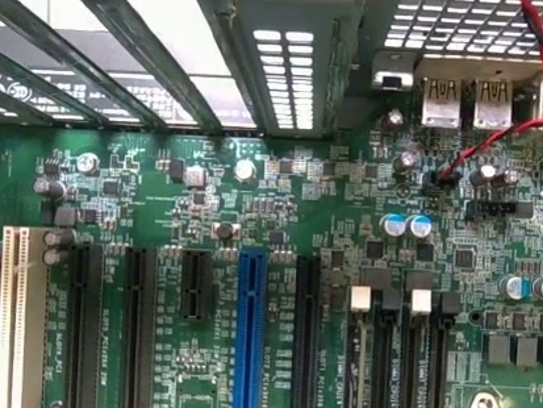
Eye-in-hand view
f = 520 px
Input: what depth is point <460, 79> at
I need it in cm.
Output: ~17.4cm
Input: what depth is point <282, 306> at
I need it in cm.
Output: ~19.2cm
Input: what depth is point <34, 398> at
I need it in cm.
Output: ~18.9cm
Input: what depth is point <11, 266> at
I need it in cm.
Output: ~18.4cm
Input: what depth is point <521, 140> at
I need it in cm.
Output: ~17.9cm
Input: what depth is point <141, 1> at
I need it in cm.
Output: ~9.9cm
